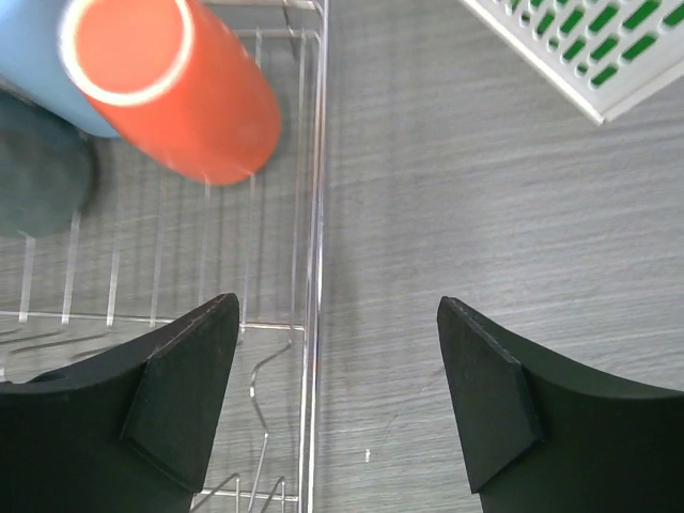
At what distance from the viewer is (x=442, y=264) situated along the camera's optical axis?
28.8 cm

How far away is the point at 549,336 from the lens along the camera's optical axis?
28.3 centimetres

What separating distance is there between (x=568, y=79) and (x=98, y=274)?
35.4 cm

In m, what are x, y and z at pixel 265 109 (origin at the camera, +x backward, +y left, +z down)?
(-0.234, 0.044, -0.082)

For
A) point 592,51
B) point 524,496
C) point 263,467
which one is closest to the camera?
point 524,496

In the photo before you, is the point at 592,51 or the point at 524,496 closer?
the point at 524,496

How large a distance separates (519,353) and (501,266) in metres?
0.21

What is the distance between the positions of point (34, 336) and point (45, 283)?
0.04 meters

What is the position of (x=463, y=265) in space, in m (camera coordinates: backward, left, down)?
(-0.288, -0.082, 0.006)

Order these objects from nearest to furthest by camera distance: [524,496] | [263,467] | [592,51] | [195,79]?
1. [524,496]
2. [195,79]
3. [592,51]
4. [263,467]

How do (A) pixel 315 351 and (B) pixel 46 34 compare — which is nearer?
(B) pixel 46 34

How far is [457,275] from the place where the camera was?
0.29 metres

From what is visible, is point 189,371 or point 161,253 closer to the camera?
point 189,371

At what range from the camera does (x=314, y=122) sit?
0.30m

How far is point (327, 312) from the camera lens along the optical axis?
0.955 ft

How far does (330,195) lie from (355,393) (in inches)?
5.46

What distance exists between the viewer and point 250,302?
11.57 inches

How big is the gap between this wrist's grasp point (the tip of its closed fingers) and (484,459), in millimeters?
68

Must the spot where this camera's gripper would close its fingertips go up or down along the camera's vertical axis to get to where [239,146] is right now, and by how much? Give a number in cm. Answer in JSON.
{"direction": "up", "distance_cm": 7.6}

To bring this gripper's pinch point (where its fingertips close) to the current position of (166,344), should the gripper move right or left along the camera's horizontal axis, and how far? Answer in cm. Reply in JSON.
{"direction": "left", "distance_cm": 3.8}

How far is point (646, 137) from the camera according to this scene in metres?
0.28

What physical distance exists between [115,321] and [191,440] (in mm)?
229

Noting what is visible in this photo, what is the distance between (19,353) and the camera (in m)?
0.30

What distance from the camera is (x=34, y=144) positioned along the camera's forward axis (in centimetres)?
23.1

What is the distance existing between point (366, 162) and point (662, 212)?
205 mm

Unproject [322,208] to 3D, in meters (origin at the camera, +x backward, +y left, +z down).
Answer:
(-0.294, 0.015, -0.033)

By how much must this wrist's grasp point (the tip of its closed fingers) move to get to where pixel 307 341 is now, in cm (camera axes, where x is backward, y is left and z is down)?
(-14.2, 2.2, 4.1)
